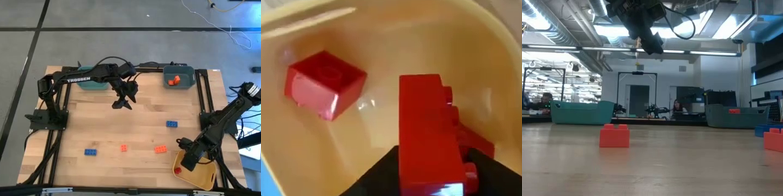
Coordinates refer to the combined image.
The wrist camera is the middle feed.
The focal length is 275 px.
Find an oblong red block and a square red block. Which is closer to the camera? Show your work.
Oblong red block: pixel (427, 119), depth: about 9.9 cm
Square red block: pixel (324, 84), depth: about 13.4 cm
Depths: 9.9 < 13.4
Closer to the camera: oblong red block
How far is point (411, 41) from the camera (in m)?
0.15
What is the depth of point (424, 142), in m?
0.09
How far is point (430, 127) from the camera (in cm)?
9.5
